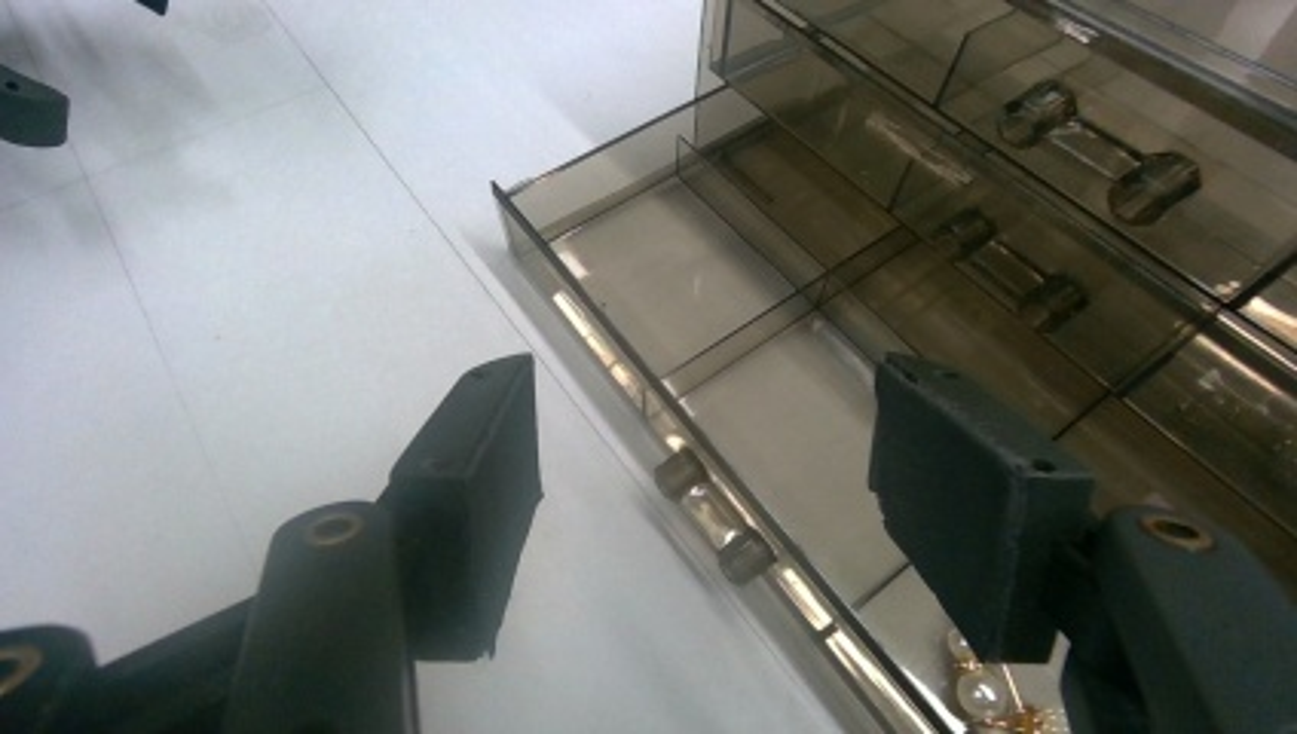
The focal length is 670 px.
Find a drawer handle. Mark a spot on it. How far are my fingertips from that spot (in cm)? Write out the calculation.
Where the fingertips would meet: pixel (699, 404), depth ≈ 11.2 cm
Drawer handle: pixel (1154, 178), depth ≈ 12.0 cm
Ahead = object depth - fingertip depth = 12.0 - 11.2 = 0.8 cm
Right of the fingertips ≈ 8.3 cm
Down from the fingertips ≈ -4.1 cm
Straight-line distance = √(ahead² + right² + down²) = √(0.8² + 8.3² + (-4.1)²) = 9.3 cm
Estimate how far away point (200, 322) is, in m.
0.207
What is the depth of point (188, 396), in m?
0.193
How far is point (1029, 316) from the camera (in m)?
0.151
